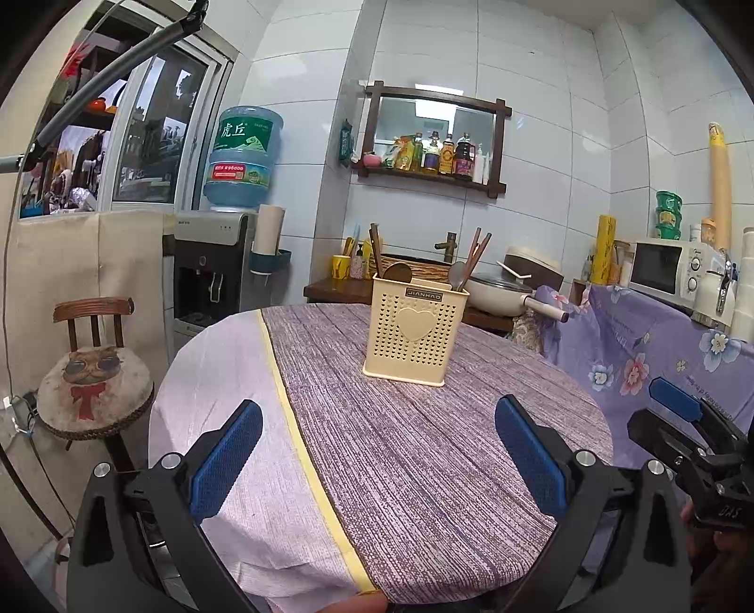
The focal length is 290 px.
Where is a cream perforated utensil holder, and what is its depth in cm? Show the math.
Pixel: (417, 318)
Edge pixels: (370, 323), (455, 337)
Apparent size = sqrt((455 - 370)**2 + (337 - 323)**2) = 86 px
Real size ~ 12.8 cm
Distance from the camera = focal length * real size / apparent size = 290 * 12.8 / 86 = 43.2 cm
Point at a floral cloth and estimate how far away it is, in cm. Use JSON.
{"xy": [621, 339], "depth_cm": 83.0}
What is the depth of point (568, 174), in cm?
117.1
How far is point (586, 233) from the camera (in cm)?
123.4
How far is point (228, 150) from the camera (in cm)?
76.9
